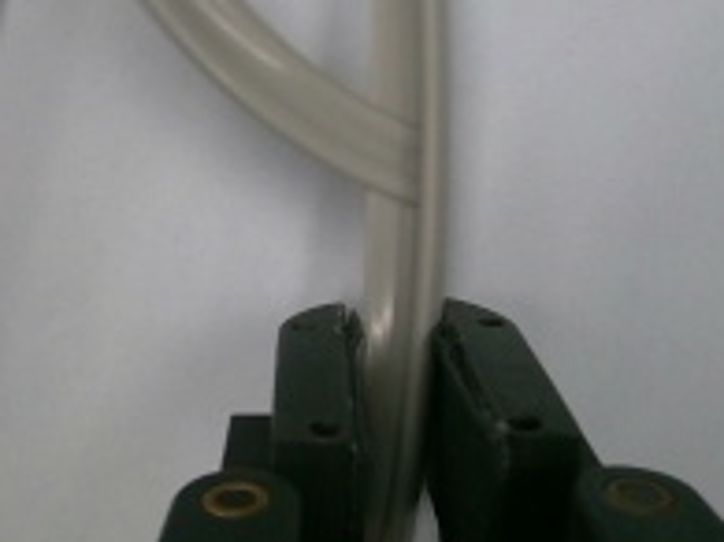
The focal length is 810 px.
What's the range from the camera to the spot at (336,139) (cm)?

8.9 cm

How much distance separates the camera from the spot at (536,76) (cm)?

11.4 cm

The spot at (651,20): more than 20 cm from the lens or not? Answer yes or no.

No

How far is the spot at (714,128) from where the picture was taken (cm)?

11.3 cm

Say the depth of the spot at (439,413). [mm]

89 mm

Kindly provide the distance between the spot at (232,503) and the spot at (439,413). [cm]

2.8 cm

